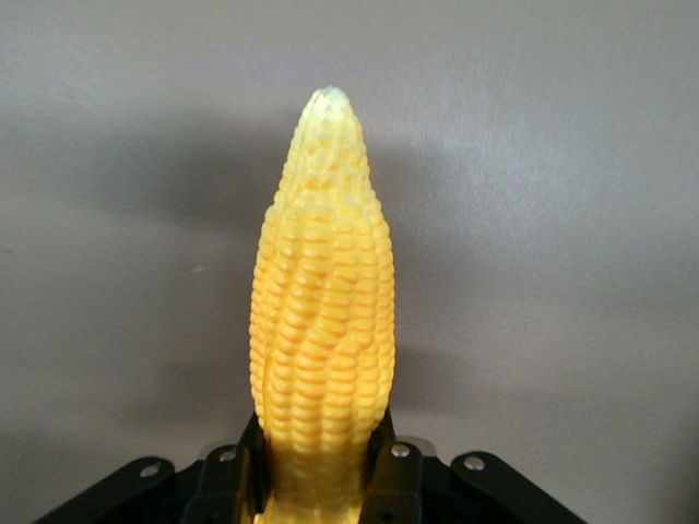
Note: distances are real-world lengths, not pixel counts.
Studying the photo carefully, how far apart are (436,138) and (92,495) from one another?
0.15m

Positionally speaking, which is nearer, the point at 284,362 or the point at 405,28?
the point at 284,362

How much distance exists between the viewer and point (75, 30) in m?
0.15

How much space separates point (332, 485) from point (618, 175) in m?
0.15

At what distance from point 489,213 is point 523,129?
32 mm

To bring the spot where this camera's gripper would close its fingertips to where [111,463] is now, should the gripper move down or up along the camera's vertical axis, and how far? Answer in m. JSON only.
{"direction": "down", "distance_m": 0.032}

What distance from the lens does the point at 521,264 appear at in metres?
0.16

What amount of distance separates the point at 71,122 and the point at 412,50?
0.429 ft

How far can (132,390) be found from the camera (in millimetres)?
183

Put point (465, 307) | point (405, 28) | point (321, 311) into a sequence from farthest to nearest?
point (465, 307) > point (405, 28) > point (321, 311)

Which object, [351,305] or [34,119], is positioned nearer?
[351,305]

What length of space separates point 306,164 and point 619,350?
0.15 metres

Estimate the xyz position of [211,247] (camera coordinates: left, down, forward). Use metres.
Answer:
(0.056, -0.007, 0.168)

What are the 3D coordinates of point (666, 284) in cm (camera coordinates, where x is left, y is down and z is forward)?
(-12.3, 0.8, 16.3)

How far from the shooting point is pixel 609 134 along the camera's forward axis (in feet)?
0.50

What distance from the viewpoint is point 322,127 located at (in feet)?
0.34

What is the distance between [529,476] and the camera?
0.18 meters

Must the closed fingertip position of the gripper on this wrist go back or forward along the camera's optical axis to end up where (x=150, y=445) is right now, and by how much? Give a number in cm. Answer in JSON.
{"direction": "forward", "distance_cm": 2.4}

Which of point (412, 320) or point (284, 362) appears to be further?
point (412, 320)

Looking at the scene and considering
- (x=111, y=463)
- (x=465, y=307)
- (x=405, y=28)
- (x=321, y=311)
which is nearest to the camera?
(x=321, y=311)

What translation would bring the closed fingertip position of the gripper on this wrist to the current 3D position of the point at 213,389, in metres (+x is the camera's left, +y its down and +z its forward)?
(0.049, -0.006, 0.017)

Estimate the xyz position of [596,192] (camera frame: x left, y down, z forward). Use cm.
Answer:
(-9.2, -2.7, 15.7)

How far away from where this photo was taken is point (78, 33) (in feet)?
0.50

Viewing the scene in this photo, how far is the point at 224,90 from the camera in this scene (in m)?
0.15

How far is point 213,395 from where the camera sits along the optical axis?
0.18 meters

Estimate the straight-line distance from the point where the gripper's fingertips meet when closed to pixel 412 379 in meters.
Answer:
0.04

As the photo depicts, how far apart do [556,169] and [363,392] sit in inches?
4.32
